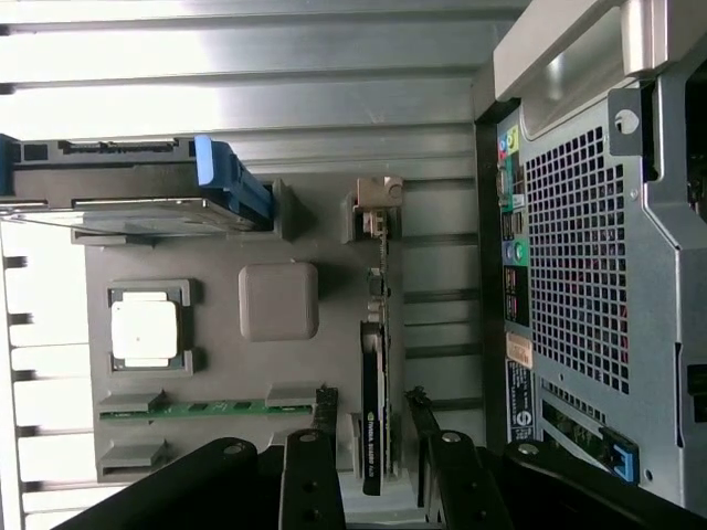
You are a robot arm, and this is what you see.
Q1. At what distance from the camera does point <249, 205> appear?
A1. about 0.209 m

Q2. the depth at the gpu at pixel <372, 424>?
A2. about 0.232 m

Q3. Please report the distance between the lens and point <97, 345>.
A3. about 0.296 m

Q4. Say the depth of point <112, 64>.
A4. about 0.301 m

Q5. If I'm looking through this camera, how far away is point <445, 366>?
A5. about 0.313 m

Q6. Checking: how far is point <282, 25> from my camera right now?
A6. about 0.303 m

